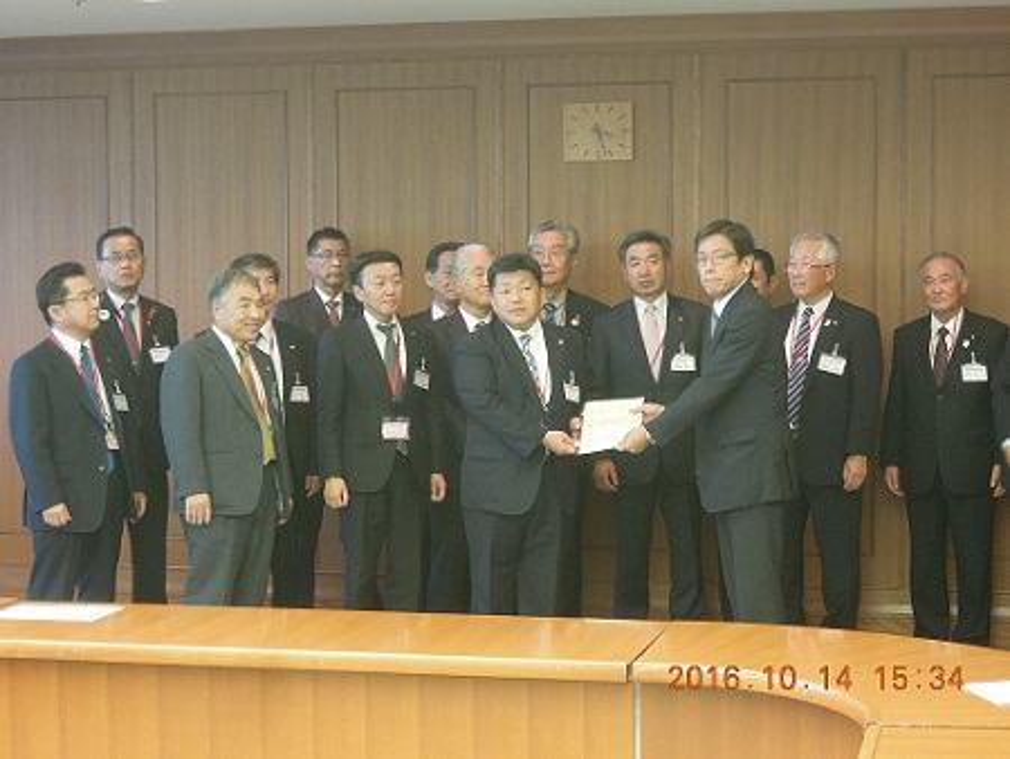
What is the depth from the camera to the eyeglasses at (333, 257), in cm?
925.0
